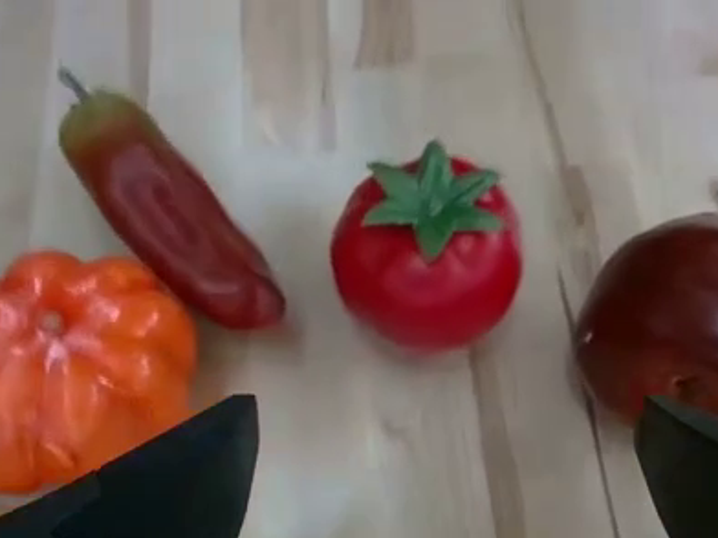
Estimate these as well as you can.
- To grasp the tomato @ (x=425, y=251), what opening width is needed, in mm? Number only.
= 63
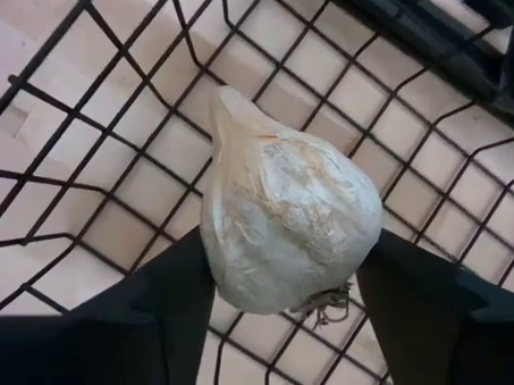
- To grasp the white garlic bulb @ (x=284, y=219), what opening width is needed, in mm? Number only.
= 41
